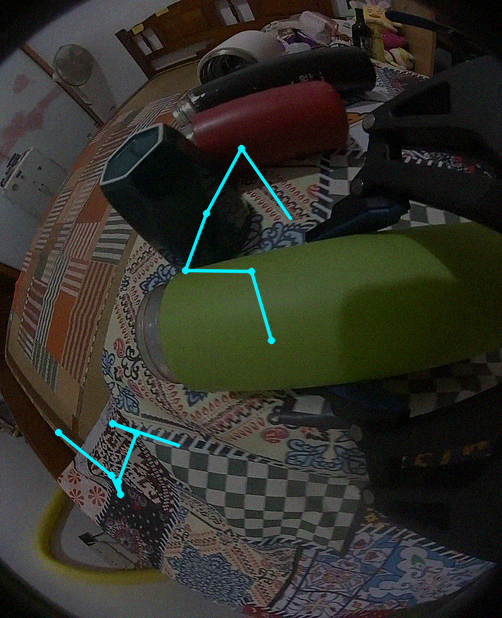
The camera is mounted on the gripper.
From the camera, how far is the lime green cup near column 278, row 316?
Around 78 mm
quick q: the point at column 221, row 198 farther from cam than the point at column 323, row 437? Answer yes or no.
Yes
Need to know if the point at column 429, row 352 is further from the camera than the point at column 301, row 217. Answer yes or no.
No
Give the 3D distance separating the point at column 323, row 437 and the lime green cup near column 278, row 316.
Around 75 mm
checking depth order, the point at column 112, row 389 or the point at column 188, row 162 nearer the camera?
The point at column 188, row 162
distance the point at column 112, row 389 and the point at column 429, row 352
Around 218 mm
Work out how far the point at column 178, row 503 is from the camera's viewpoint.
Around 215 mm
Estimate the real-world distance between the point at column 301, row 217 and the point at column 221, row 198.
Around 55 mm
